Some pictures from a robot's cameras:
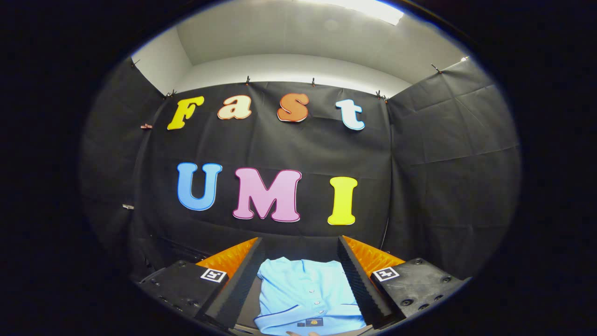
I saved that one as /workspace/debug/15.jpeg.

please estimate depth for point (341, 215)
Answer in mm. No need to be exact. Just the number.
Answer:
757
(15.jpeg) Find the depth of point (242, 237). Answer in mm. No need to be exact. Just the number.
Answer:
681
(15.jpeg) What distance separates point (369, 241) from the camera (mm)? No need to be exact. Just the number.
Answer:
736
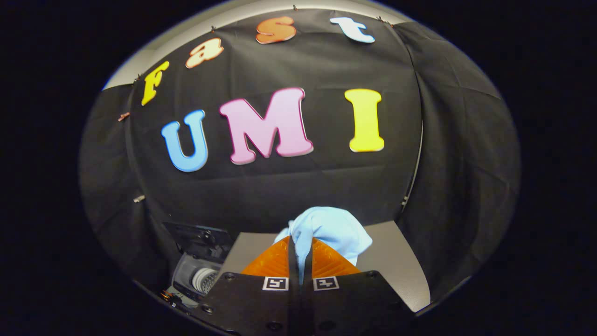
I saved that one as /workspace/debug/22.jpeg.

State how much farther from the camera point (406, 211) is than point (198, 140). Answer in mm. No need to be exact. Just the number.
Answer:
148
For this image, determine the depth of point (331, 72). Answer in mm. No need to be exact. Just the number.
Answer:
467
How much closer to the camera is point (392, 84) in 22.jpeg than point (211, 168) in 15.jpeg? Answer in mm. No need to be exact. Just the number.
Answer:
274
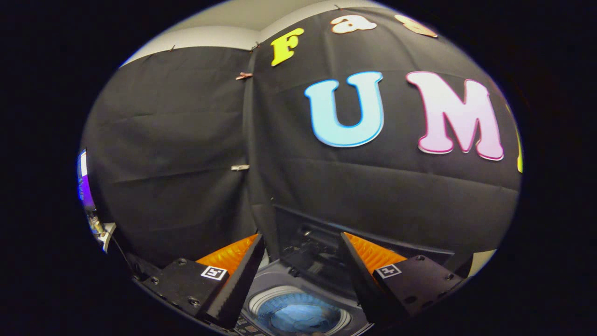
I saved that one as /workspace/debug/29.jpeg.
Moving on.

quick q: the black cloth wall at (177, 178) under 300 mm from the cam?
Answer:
no
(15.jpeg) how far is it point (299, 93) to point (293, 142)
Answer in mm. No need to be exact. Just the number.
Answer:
434
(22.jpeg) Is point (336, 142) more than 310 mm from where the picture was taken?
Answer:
yes
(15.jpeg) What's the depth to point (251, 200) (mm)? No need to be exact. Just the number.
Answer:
733
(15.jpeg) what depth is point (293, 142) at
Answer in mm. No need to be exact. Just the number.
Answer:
826
